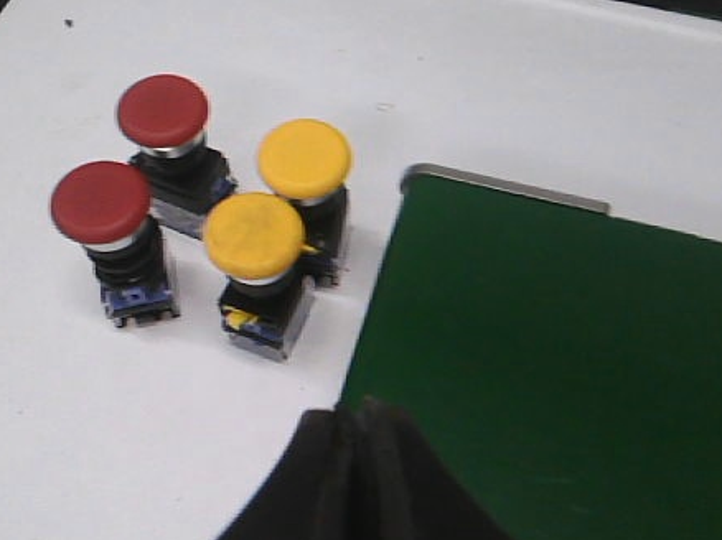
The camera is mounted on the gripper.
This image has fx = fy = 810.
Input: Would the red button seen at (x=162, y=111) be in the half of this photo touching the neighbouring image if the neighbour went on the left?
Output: yes
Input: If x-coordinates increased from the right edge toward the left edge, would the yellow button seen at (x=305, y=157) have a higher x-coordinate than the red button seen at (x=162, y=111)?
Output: no
